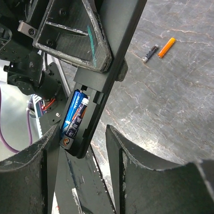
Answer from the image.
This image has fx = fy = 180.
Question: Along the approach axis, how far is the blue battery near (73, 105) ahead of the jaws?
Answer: 1.1 cm

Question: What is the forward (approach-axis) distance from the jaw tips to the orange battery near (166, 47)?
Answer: 22.5 cm

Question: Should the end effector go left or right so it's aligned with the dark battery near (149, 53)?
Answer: right

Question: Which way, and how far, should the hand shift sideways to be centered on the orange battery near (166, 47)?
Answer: right: 16.5 cm

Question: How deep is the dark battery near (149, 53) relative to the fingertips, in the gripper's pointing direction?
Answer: 23.0 cm

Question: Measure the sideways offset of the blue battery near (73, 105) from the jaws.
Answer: left: 0.7 cm

